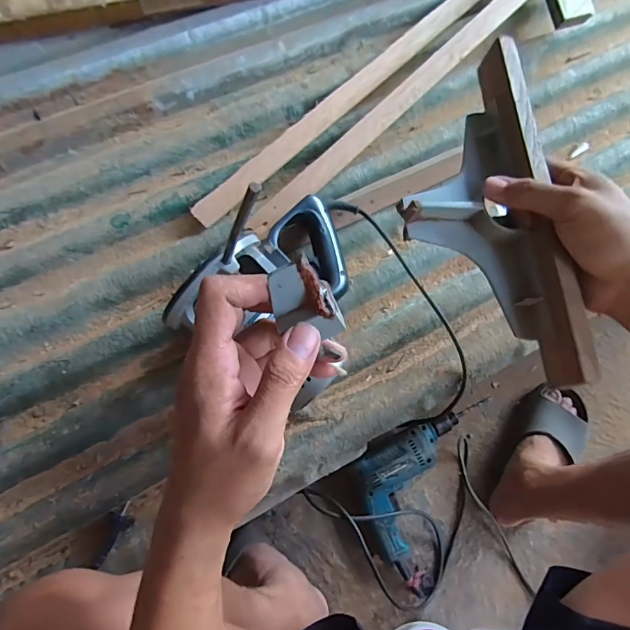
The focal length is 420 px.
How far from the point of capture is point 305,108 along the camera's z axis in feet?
2.363

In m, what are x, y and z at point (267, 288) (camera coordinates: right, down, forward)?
(-0.026, -0.014, 0.230)

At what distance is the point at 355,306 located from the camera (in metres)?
0.644

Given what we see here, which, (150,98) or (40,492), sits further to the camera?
(150,98)

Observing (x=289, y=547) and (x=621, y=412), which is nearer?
(x=289, y=547)

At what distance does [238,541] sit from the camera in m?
0.642

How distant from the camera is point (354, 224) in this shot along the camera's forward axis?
660 mm

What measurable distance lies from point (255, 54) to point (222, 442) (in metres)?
0.700

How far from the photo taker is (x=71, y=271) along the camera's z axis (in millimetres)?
622

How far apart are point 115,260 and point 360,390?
1.365 ft

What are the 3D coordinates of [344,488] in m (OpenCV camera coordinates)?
(0.050, 0.295, 0.693)

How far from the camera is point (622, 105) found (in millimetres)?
761

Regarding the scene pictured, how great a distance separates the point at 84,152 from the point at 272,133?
0.972 ft

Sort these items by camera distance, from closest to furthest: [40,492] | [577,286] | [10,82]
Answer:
[577,286], [40,492], [10,82]

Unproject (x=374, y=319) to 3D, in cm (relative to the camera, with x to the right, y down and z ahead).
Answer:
(9.1, 0.8, 64.2)

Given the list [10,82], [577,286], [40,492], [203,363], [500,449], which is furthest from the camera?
[500,449]

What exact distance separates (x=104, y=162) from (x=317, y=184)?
12.71 inches

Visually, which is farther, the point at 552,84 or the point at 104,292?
the point at 552,84

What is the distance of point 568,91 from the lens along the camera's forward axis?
774mm

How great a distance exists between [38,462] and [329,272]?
1.502 feet

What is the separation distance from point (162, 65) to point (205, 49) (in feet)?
0.261

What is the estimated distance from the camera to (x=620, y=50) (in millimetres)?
803

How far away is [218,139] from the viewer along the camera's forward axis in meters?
0.685
